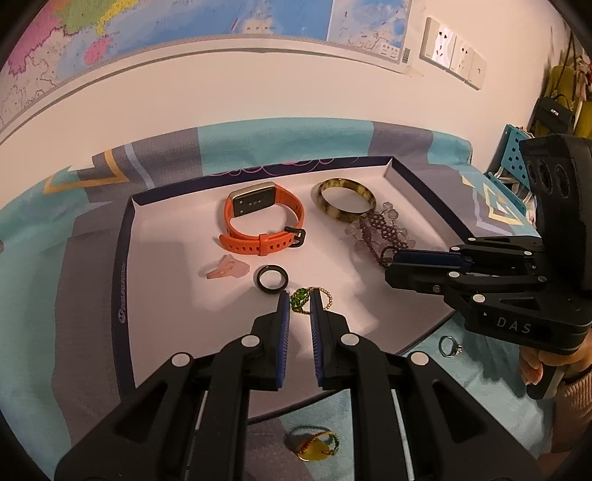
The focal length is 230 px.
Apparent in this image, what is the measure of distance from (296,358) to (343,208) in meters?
0.15

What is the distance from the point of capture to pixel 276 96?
9.60 inches

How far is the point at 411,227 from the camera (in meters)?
0.22

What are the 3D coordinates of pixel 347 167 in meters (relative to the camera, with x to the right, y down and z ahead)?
(0.056, -0.080, 0.244)

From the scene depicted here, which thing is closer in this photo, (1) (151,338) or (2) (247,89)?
(1) (151,338)

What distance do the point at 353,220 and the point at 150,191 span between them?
0.605 ft

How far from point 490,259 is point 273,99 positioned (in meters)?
0.28

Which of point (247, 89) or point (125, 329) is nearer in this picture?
point (125, 329)

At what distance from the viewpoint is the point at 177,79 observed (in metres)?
0.18

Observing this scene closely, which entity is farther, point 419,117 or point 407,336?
point 419,117

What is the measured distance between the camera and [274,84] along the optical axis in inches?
9.11

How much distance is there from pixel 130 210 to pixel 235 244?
10.2 centimetres

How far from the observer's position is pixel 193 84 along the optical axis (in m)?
0.19

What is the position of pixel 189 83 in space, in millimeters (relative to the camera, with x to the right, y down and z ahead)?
(-121, -174, 190)

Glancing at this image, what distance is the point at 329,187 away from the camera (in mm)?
240

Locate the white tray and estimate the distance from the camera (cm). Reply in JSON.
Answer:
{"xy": [155, 296], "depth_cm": 13.5}

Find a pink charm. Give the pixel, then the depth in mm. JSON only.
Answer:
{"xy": [224, 267], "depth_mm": 157}

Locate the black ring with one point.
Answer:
[272,279]

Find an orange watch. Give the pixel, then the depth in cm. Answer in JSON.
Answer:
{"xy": [265, 226], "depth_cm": 19.2}

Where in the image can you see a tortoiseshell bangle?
(346, 200)

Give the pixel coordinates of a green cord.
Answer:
[315,446]

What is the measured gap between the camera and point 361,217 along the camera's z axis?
196 millimetres

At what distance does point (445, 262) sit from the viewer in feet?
0.43
